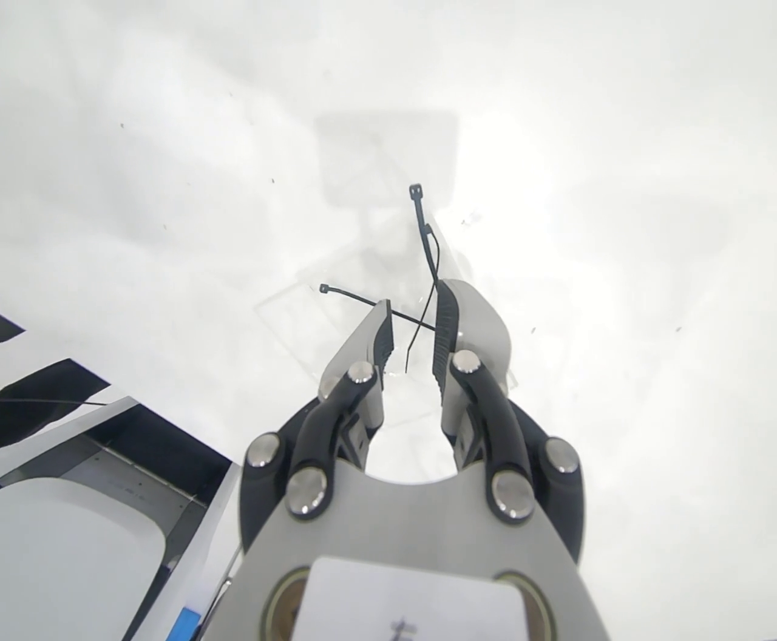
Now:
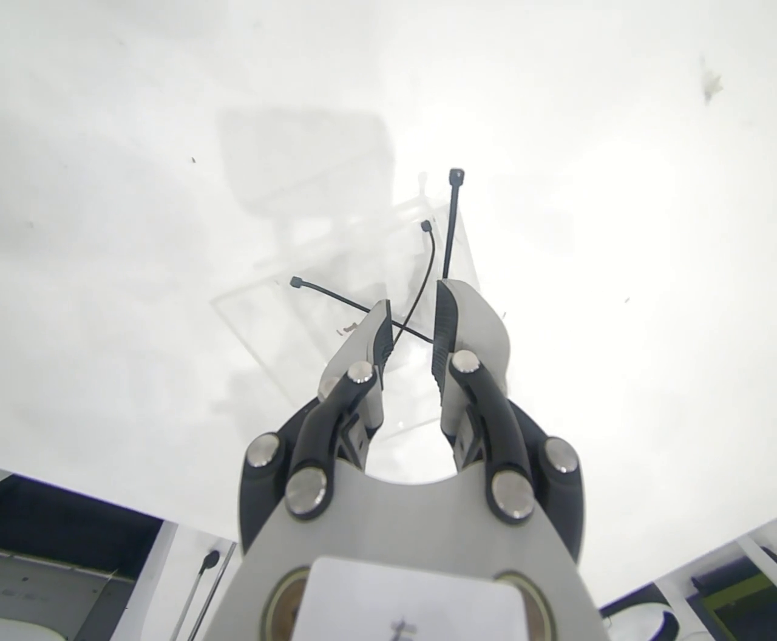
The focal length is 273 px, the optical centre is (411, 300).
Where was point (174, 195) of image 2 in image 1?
[258, 207]
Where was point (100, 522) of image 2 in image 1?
[187, 455]
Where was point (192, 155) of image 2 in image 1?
[272, 176]
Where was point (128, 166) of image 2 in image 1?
[229, 185]
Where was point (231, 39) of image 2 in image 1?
[306, 85]
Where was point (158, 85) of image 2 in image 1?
[252, 123]
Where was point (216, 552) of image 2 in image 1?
hidden
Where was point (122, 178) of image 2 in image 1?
[224, 194]
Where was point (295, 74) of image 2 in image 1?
[353, 111]
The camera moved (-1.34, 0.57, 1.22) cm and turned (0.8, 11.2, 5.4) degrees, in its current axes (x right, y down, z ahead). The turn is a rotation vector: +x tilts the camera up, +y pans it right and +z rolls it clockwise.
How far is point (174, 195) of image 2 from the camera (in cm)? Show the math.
In image 1: (258, 207)
Lens distortion: small
Without the rotation = (258, 207) rotated by (-0.8, -11.2, -5.4) degrees = (169, 217)
Parallax in y = 217 - 195 = 22 px
Pixels from centre = 217 - 300 = -83 px
Depth = (focal length * move down - pixels from centre * move ahead) / parallax = (273 * 0.57 - (-83) * 1.22) / 22 = (155.61 - (-101.26)) / 22 = 256.87 / 22 = 11.7 cm
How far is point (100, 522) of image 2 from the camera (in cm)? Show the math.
In image 1: (187, 455)
Lens distortion: small
Without the rotation = (187, 455) rotated by (-0.8, -11.2, -5.4) degrees = (97, 521)
Parallax in x = 97 - 100 = -3 px, too small to triangulate
Estimated depth: about 39.2 cm
